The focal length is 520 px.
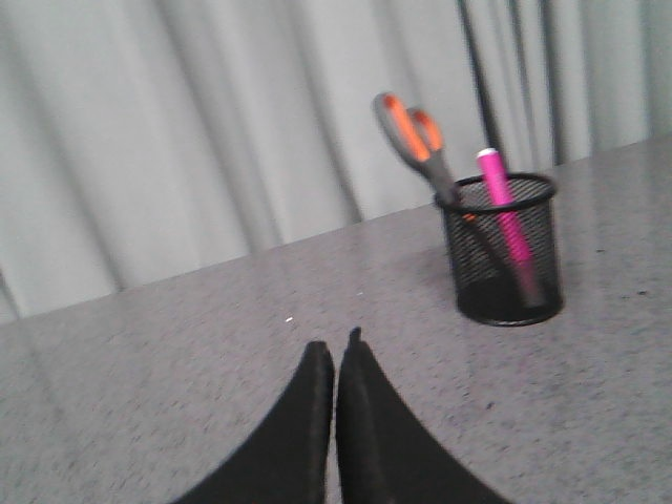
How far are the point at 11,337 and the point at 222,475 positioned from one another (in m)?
0.58

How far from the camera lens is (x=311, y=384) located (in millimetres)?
91

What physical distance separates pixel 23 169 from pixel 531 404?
1.664 ft

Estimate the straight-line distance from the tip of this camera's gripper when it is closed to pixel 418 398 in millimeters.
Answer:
229

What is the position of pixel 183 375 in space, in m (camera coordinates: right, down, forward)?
(-0.121, 0.113, 0.409)

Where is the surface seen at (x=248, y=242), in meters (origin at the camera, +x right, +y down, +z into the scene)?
(-0.109, 0.013, 0.640)

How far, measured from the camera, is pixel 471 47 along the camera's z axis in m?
0.71

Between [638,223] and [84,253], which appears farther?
[84,253]

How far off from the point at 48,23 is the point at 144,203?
20.2 centimetres

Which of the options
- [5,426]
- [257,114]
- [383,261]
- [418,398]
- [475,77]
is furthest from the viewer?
[475,77]

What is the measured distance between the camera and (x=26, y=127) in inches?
20.64

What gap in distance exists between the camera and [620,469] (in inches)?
9.83

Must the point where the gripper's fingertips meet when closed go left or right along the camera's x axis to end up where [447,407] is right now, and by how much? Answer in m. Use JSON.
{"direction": "right", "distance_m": 0.068}

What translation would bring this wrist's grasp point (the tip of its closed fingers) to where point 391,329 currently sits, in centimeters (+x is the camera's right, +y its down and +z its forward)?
(4.4, 4.5, 29.7)

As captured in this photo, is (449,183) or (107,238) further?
(107,238)

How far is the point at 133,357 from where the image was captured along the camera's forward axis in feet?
1.48

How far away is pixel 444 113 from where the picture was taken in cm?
71.9

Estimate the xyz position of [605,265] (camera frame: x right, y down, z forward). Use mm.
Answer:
(229, 29, 445)

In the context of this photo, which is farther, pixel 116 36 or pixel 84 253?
pixel 84 253

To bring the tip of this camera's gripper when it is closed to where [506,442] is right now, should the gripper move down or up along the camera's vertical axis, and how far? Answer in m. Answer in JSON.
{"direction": "down", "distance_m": 0.080}

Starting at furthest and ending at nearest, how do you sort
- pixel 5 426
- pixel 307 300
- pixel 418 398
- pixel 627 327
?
pixel 307 300 → pixel 5 426 → pixel 627 327 → pixel 418 398

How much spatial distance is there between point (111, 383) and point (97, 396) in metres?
0.01

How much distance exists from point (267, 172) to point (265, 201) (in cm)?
3.8

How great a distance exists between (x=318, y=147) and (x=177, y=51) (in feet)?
0.62

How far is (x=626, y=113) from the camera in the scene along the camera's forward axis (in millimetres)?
805

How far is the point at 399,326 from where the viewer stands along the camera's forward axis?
0.42 metres

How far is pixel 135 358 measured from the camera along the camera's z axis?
450 millimetres
